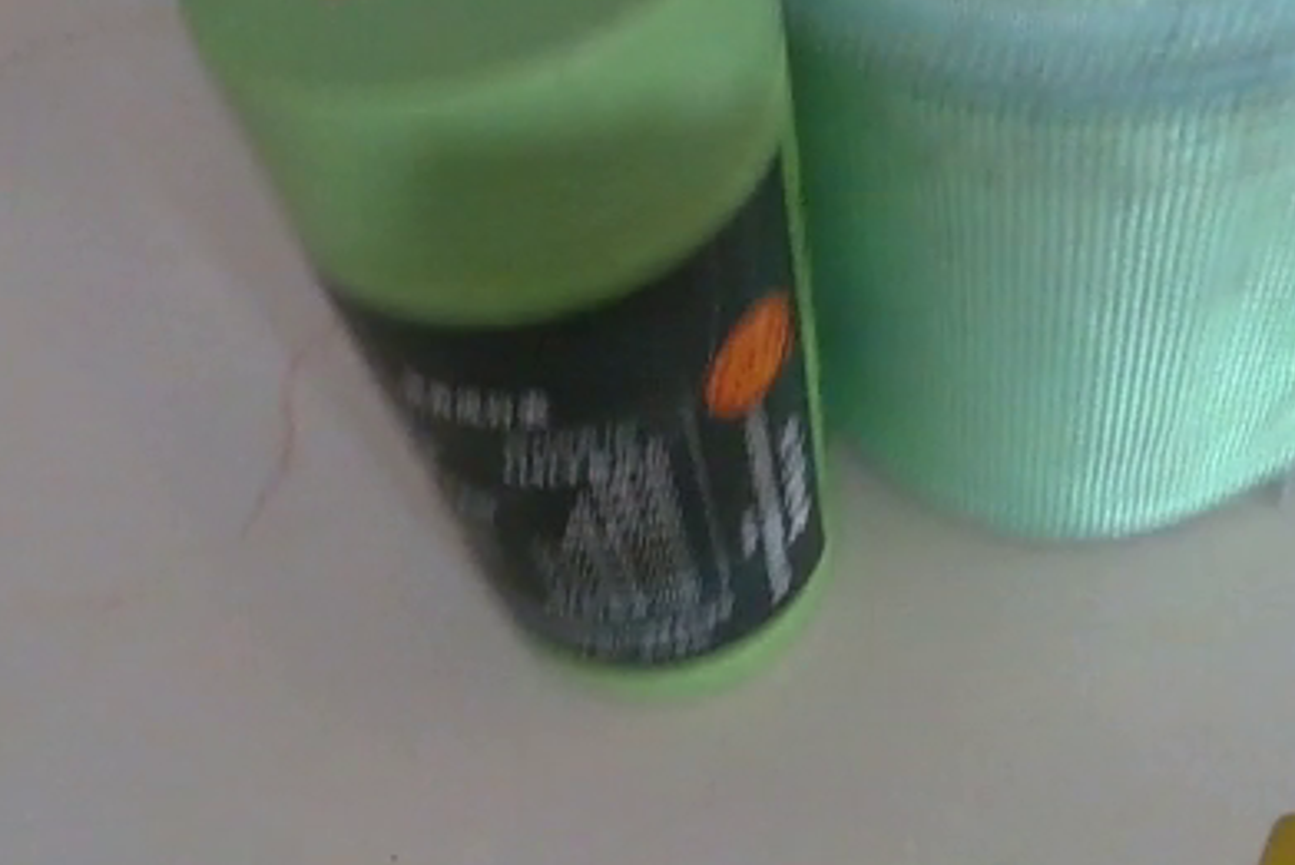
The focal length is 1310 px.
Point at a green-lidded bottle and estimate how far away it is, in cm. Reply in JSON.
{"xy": [478, 4], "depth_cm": 10.1}
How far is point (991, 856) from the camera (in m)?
0.15
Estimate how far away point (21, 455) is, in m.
0.23
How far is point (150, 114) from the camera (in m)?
0.28
